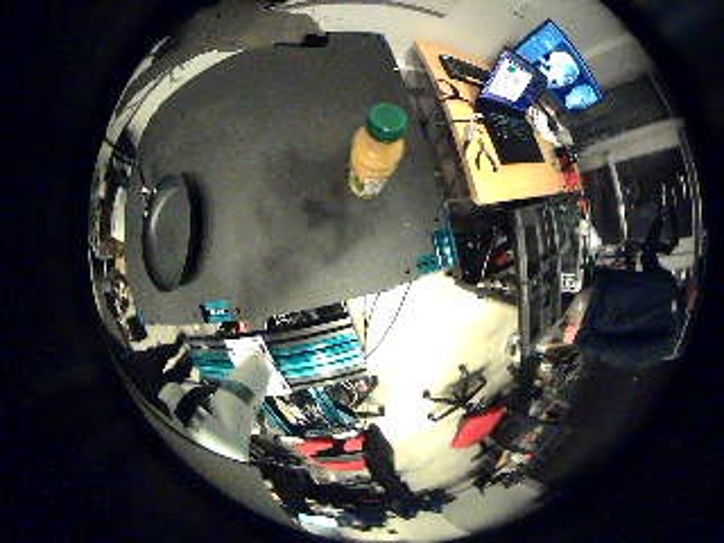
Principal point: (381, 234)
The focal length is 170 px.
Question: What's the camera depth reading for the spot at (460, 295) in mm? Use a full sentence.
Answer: The range from the camera to the spot at (460, 295) is 1382 mm.

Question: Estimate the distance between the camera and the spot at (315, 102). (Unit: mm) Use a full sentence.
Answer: Seen from the camera, the spot at (315, 102) lies at a depth of 321 mm.

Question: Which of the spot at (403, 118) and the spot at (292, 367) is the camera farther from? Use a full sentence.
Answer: Measured from the camera, the farther of the spot at (403, 118) and the spot at (292, 367) is the spot at (292, 367).

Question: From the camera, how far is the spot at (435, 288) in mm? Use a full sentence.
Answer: Relative to the camera, the spot at (435, 288) sits at a depth of 1324 mm.

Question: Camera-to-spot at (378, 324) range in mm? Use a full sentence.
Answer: The distance from the camera to the spot at (378, 324) is 1175 mm.

